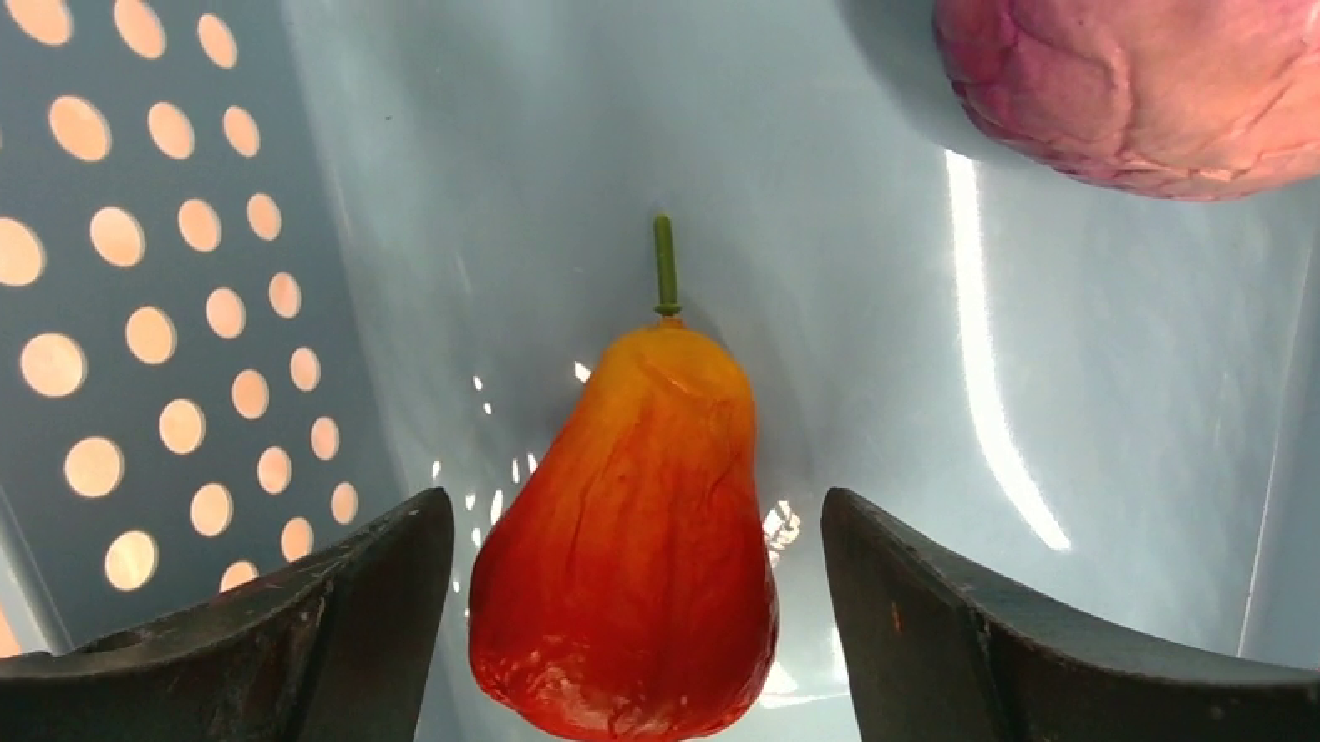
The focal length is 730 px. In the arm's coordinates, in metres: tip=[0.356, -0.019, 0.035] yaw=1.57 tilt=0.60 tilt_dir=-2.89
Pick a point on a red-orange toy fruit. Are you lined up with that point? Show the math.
Red-orange toy fruit: at (624, 610)
Where the gripper would land if lowered vertically: (637, 505)
Error right in the image ≈ 0.004 m
Error up in the image ≈ -0.002 m
Image right, in the arm's axes = (cos(yaw), sin(yaw)) = (cos(1.57), sin(1.57)) = (0.001, 1.000)
Image up, in the arm's axes = (-sin(yaw), cos(yaw)) = (-1.000, 0.001)
Move = error right × image right + error up × image up = 0.004 × (0.001, 1.000) + (-0.002) × (-1.000, 0.001) = (0.002, 0.004) m
Target = tip + move = (0.356, -0.019) + (0.002, 0.004) = (0.358, -0.015) m
Distance to move = √(0.002² + 0.004²) = 0.004 m
Lined up (within 0.02 m)? 0.004 < 0.02, so yes
